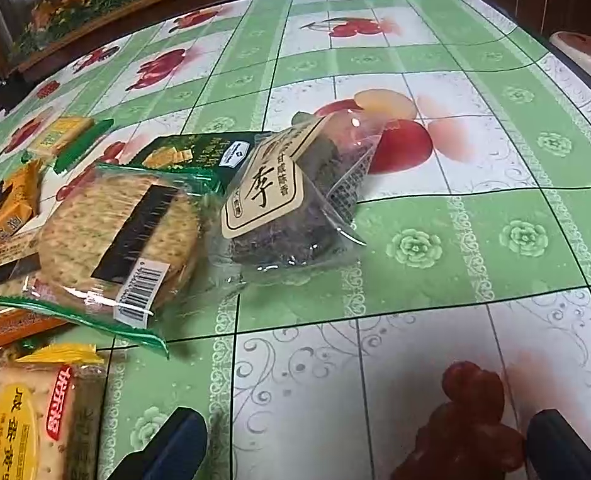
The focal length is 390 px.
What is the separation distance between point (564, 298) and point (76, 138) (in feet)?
1.083

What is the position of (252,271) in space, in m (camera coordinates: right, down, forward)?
(-0.018, 0.012, 0.158)

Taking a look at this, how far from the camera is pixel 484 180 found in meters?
0.169

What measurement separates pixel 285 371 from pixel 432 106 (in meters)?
0.179

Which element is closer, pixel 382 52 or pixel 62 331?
pixel 62 331

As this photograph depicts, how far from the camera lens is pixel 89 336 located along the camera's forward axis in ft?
0.516

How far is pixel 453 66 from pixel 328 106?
4.20 inches

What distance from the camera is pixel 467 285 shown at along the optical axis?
133 mm

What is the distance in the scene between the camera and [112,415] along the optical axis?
0.424ft

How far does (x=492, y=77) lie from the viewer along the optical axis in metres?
0.236

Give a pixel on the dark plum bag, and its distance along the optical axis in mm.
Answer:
[286,206], 130 mm

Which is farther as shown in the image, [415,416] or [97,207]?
[97,207]

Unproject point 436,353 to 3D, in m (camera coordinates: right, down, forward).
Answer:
(0.047, 0.037, 0.119)

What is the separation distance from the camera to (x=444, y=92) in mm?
228

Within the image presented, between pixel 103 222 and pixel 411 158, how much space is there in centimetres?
14.7

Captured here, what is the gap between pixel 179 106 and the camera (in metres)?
0.284

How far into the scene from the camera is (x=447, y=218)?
0.157 m
